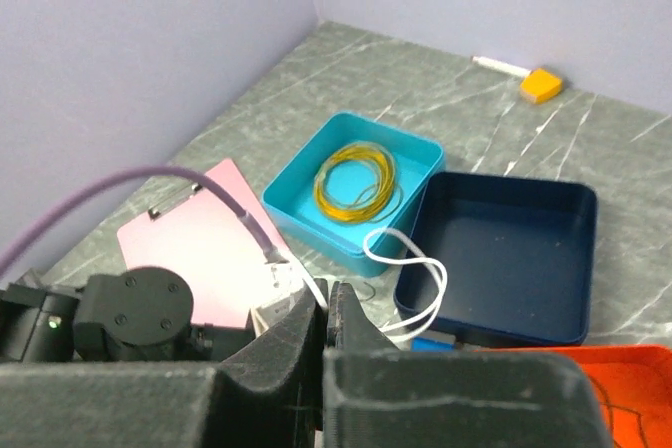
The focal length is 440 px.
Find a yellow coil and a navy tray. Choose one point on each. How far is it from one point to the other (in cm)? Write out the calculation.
Yellow coil: pixel (358, 212), depth: about 57.3 cm
Navy tray: pixel (505, 227), depth: about 51.8 cm
Offset in the image plane: about 17.6 cm
Depth offset = 57.3 - 51.8 = 5.5 cm
Straight-line distance = sqrt(offset in the image plane^2 + depth offset^2) = sqrt(17.6^2 + 5.5^2) = 18.4 cm
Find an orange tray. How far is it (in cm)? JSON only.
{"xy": [637, 374], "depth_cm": 40.1}
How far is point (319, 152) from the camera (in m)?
0.625
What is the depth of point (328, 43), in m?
0.825
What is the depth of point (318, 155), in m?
0.626
